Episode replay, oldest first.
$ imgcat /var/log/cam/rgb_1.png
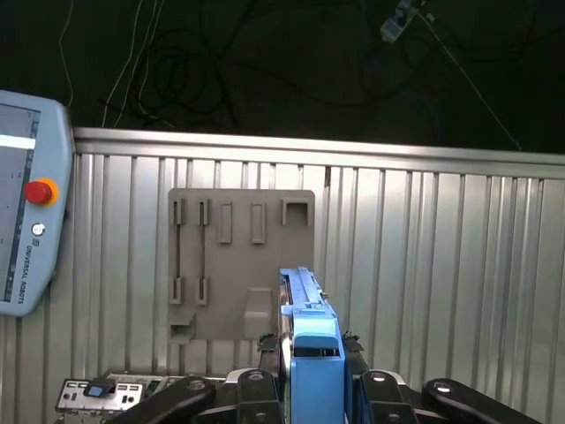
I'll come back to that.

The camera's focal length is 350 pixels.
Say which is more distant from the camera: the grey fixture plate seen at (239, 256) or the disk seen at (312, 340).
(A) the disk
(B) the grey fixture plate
B
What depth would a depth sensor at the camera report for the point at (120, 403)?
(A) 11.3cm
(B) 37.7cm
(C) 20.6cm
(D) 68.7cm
B
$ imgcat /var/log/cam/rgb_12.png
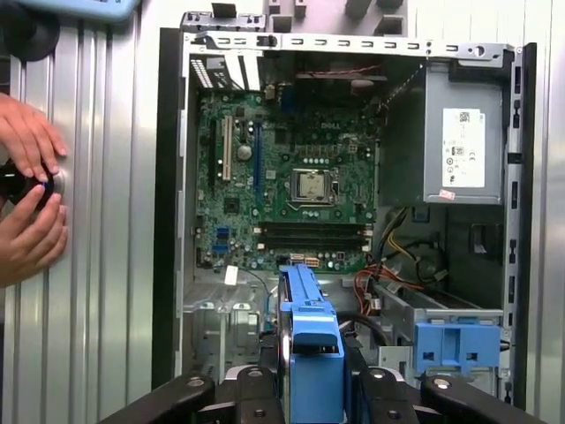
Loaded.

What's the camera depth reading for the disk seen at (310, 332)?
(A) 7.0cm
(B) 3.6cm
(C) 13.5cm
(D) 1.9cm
C
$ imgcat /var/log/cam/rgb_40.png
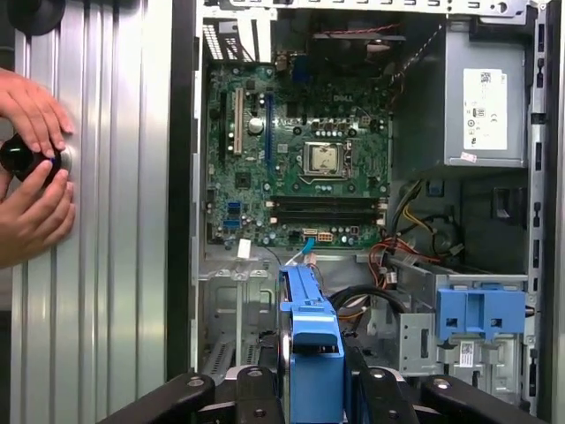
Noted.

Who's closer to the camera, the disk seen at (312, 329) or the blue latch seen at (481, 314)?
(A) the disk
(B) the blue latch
A
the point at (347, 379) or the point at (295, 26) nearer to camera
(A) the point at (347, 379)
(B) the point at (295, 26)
A
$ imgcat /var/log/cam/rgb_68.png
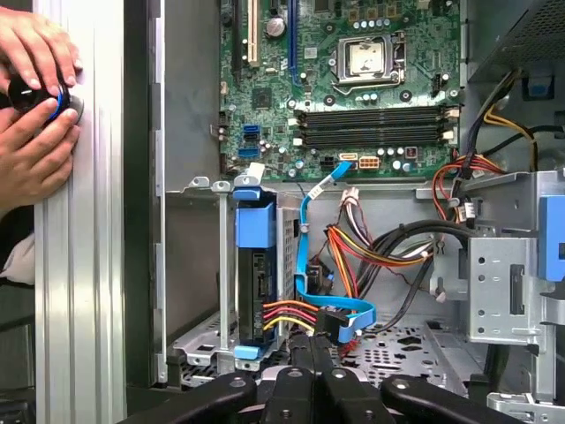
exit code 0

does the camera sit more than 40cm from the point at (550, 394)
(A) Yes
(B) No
B
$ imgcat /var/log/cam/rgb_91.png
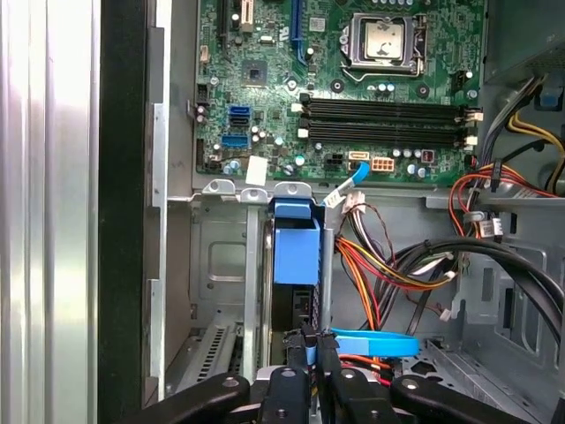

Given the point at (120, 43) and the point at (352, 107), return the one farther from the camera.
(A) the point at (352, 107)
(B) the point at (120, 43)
A
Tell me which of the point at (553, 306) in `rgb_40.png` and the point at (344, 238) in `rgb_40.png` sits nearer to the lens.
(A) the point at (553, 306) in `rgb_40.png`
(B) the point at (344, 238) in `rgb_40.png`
A
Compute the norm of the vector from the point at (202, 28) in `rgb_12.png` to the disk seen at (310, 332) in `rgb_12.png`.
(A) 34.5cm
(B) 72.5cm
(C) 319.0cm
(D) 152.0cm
A
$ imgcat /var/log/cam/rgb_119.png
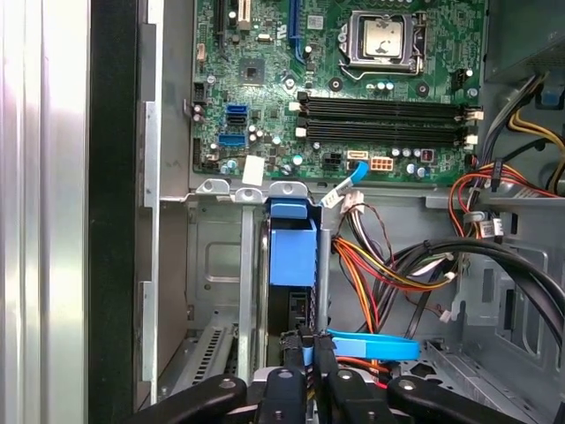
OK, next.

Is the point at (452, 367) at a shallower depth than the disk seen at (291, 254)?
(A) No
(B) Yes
A
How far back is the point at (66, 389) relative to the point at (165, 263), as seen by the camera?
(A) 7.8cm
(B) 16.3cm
A
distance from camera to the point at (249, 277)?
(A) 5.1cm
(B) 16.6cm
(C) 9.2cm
B
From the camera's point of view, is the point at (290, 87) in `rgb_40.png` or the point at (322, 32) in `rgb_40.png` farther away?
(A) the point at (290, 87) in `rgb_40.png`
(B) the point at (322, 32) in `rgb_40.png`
A
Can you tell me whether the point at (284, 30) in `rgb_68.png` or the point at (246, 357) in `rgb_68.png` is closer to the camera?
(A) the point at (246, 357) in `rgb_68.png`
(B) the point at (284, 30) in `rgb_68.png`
A
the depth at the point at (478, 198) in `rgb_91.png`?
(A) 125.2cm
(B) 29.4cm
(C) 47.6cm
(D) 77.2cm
B
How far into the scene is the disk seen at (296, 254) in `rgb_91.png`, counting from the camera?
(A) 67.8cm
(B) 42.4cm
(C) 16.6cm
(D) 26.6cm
C
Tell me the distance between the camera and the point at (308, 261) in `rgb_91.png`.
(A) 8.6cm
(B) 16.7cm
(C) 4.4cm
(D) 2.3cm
B
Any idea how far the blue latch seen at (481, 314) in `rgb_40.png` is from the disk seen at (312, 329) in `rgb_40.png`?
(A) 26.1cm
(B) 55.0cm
A
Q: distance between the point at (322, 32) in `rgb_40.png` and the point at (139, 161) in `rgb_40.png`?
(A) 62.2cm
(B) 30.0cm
B
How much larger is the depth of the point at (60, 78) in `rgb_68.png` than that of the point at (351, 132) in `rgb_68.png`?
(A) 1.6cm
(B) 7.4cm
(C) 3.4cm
B
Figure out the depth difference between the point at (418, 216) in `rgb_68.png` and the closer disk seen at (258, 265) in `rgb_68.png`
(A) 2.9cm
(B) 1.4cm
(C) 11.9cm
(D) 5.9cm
C
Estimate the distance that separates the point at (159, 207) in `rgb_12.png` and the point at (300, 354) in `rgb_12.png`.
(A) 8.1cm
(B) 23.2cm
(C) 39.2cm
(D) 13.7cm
B
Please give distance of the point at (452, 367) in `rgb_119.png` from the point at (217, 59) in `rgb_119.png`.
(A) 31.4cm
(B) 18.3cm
A
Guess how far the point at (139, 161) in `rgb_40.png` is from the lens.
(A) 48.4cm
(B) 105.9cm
A
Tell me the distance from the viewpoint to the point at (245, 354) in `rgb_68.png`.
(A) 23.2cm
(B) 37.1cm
A
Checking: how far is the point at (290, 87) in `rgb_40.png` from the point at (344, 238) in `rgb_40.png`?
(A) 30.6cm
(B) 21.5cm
B
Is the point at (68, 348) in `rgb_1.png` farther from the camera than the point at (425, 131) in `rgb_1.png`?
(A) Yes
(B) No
B
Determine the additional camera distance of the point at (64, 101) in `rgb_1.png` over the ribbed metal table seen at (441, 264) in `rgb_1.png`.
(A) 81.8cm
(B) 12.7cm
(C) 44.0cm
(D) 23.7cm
A
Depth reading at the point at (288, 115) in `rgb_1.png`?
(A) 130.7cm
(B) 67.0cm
A
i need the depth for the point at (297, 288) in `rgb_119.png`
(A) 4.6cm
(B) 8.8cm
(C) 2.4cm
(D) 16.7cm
D
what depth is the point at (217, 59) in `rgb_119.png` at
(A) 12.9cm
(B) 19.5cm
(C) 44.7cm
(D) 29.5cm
D
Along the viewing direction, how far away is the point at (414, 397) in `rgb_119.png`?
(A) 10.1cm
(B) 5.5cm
A
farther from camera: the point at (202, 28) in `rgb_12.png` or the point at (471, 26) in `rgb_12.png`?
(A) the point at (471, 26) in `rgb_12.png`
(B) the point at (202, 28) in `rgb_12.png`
A
